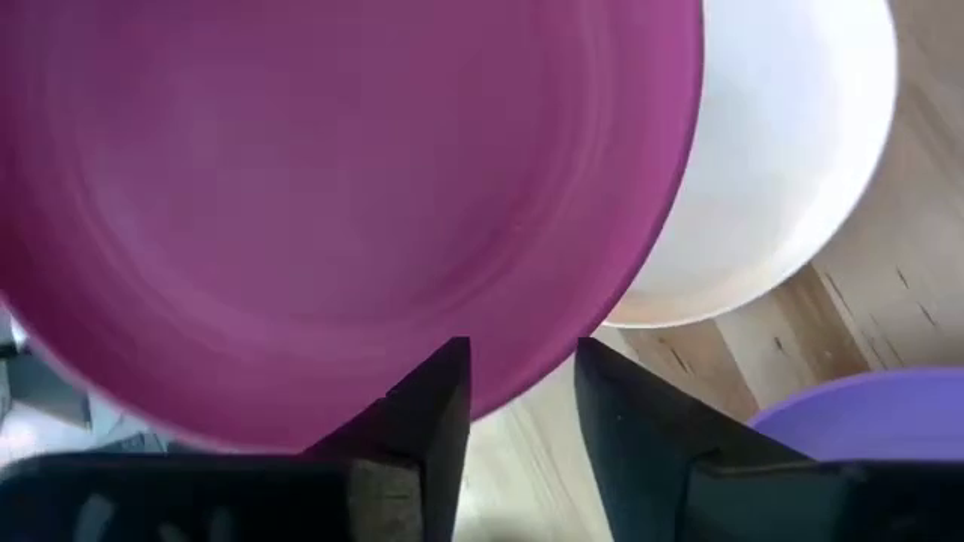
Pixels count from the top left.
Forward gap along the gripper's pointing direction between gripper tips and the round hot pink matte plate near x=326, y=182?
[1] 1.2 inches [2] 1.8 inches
2
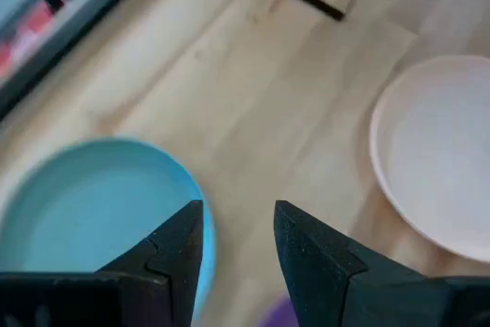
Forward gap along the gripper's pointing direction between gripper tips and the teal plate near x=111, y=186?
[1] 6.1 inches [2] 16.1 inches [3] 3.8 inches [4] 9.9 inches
1
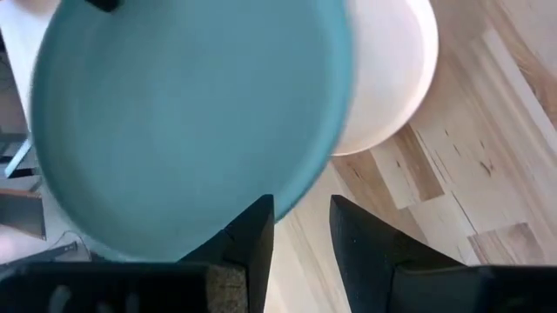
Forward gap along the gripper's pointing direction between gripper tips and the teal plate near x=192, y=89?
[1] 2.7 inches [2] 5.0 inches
1
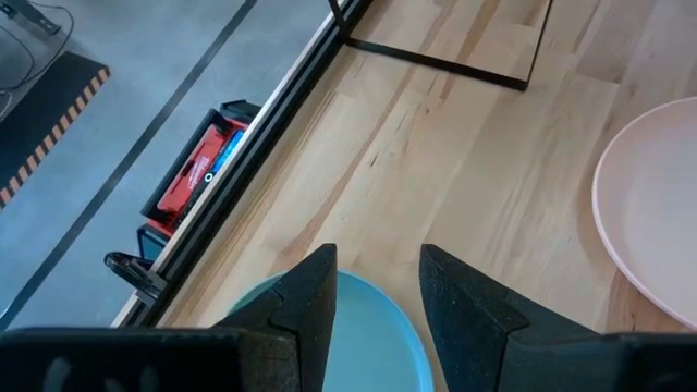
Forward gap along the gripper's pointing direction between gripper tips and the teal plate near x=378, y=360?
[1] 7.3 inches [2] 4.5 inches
2
